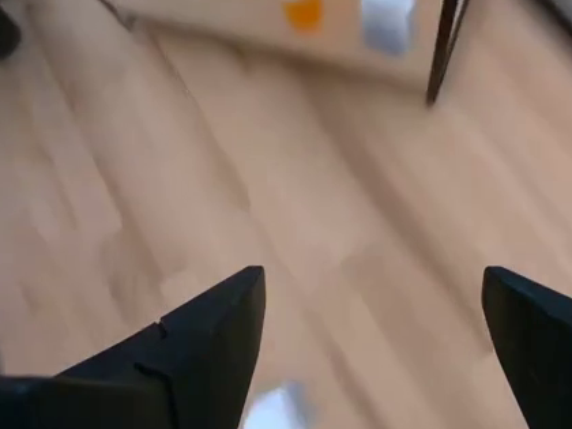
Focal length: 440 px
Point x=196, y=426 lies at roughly 70 mm from the camera.
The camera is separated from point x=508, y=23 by 469 mm.
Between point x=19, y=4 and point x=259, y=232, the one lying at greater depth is point x=19, y=4.
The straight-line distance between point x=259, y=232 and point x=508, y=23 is 365 mm.
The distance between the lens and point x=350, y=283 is 454 mm.
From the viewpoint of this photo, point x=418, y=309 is 432 mm away.
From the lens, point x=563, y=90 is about 440 mm away.
